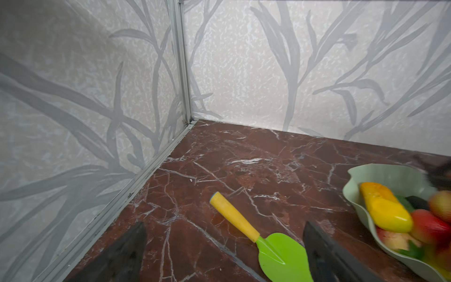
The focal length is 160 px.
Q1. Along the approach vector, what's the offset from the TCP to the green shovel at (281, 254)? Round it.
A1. 9cm.

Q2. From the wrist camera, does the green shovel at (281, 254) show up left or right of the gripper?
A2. Right.

